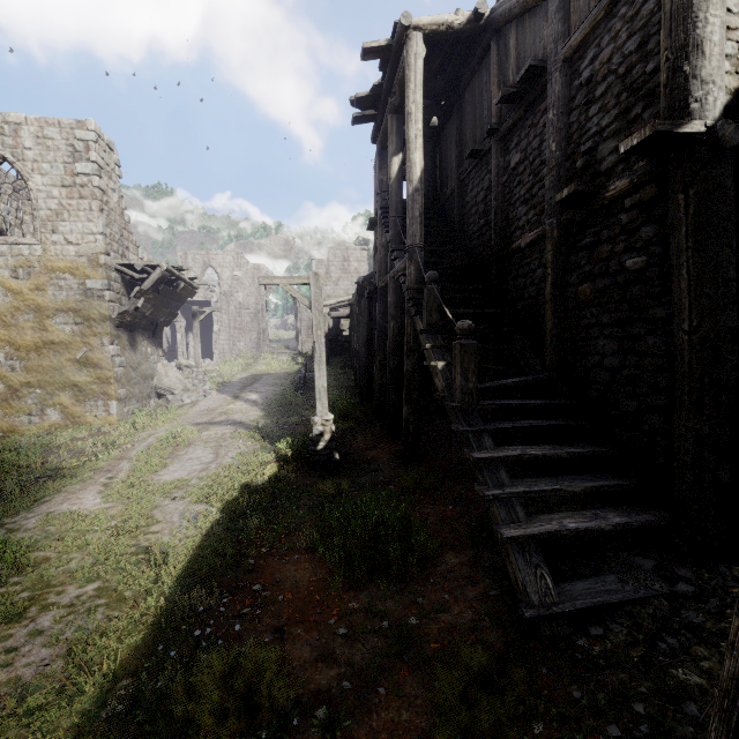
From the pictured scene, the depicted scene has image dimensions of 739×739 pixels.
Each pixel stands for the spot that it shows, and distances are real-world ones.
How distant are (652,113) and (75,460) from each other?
1435cm

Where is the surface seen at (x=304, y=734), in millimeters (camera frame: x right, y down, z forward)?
(-526, 2946, 2979)

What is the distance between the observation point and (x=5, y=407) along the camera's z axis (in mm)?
13422

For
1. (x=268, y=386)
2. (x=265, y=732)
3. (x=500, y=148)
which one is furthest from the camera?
(x=268, y=386)

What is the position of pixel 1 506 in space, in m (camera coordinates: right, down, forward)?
(-7.53, 2.80, 7.56)

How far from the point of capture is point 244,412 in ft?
49.6

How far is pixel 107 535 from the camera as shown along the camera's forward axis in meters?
5.82

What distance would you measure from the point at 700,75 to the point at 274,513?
849cm

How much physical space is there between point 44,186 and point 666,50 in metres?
17.9

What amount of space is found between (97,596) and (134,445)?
7.69 m

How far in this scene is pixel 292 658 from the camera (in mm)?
3703

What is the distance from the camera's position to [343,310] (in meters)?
39.5

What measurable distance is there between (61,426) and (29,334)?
3550mm

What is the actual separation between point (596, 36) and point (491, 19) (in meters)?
4.44

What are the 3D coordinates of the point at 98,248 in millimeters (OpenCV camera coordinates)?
(-10088, -4495, 13766)

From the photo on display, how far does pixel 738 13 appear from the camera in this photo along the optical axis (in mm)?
4320

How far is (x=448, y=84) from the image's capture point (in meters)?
11.2

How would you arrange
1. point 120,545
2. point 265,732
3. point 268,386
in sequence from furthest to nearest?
point 268,386 → point 120,545 → point 265,732

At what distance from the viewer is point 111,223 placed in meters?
14.6

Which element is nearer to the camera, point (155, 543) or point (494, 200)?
point (155, 543)

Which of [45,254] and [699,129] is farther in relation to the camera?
[45,254]

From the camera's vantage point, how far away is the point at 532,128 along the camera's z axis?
25.0 ft

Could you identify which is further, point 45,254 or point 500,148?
point 45,254
